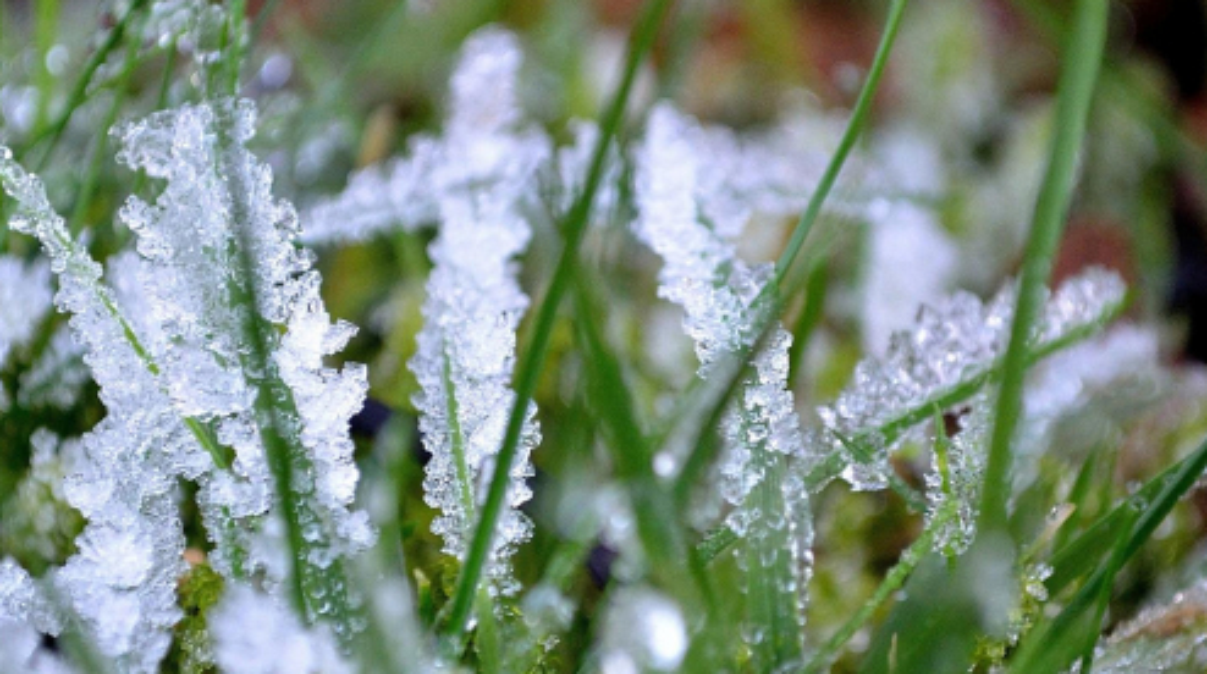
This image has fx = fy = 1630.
Give me the range from the camera to the blade of grass @ x=919, y=416. I need it in centimeters.
Answer: 13 cm
Now find how far the frozen plant stem @ x=279, y=409 is from the blade of grass @ x=919, y=416. I need it in centimeters.
Answer: 5 cm
How far off is the frozen plant stem @ x=279, y=409 from whoever took this picture (centimeters)?
Answer: 12 cm
